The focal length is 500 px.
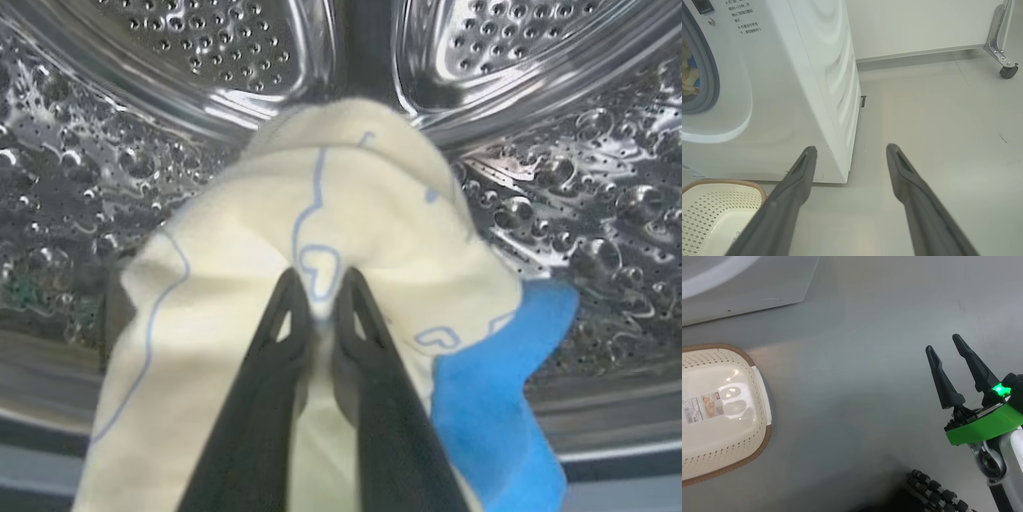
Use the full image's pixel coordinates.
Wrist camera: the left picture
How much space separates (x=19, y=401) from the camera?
16.3cm

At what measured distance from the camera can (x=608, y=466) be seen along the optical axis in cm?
16.3

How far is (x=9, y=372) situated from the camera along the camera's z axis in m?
0.166

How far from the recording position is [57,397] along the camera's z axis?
0.173 metres

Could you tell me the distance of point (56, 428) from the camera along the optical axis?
0.167 metres

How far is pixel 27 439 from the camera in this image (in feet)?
0.523

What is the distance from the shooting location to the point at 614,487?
0.160m
